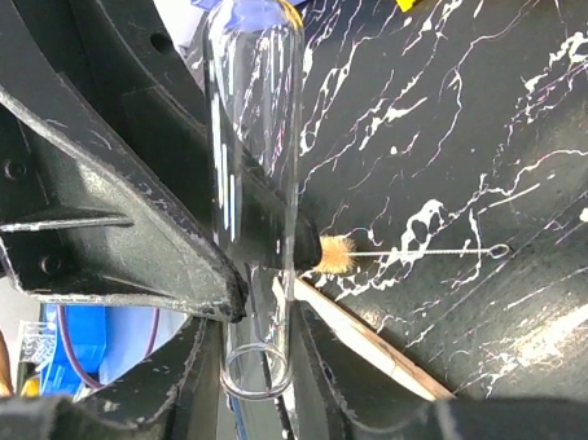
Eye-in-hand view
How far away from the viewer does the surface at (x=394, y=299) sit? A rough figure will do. Around 0.32 m.
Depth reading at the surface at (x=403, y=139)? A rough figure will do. Around 0.34 m.
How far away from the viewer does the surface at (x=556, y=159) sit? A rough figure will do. Around 0.25 m.
